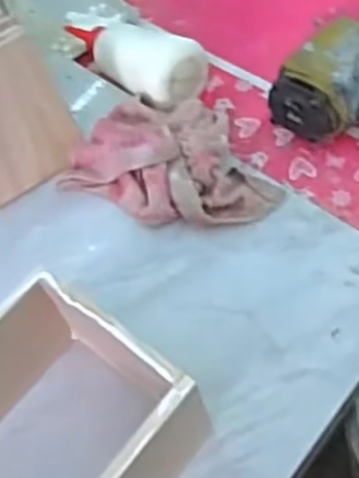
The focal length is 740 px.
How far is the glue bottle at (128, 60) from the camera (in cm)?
66.0
